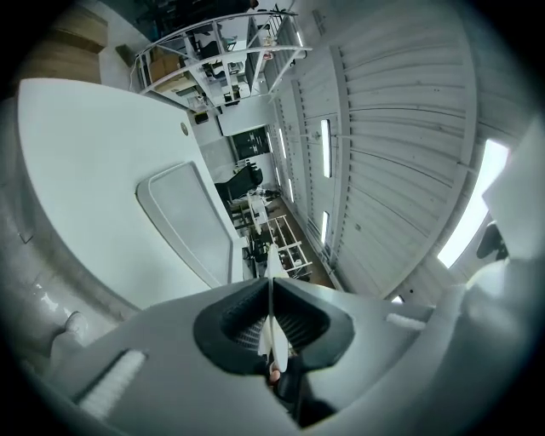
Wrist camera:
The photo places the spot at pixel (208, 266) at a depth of 0.28 m.
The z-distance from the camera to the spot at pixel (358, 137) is 1.53 m.
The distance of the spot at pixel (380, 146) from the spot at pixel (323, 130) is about 0.93 m.
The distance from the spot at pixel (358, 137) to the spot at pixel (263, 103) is 3.32 m.
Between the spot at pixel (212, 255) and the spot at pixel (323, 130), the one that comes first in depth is the spot at pixel (212, 255).
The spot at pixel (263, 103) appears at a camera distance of 3.25 m.
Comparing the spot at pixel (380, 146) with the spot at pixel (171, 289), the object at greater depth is the spot at pixel (380, 146).
